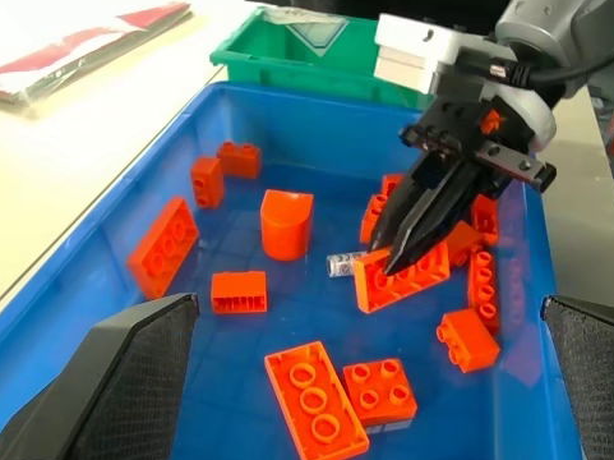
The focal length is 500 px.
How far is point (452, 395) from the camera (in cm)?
24.9
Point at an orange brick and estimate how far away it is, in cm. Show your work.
Pixel: (329, 436)
Opposite edges: (285, 416), (344, 393)
Apparent size = sqrt((344 - 285)**2 + (416 - 393)**2) = 63 px
Real size ~ 2.9 cm
Depth = focal length * real size / apparent size = 500 * 2.9 / 63 = 23.0 cm
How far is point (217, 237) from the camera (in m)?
0.322
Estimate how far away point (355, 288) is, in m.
0.297
